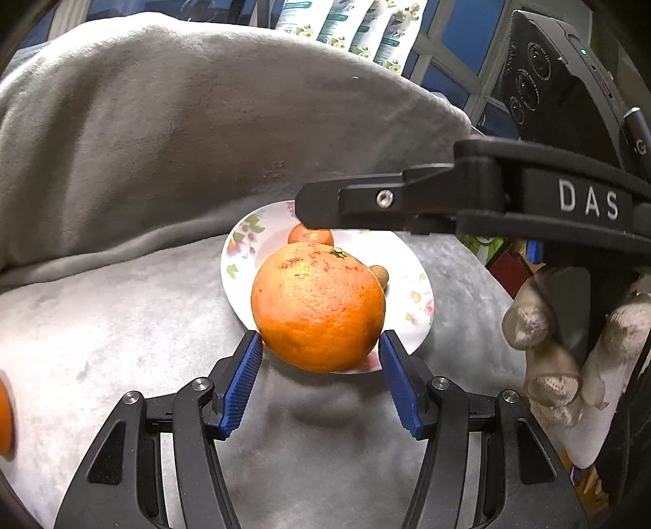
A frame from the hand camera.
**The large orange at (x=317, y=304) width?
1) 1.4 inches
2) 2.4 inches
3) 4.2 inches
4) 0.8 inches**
2

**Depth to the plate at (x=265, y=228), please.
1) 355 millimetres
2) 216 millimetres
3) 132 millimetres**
2

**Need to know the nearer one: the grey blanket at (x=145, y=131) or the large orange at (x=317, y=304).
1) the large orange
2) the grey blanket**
1

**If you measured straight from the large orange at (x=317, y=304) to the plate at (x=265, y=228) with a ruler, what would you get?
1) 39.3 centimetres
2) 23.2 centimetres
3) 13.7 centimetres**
3

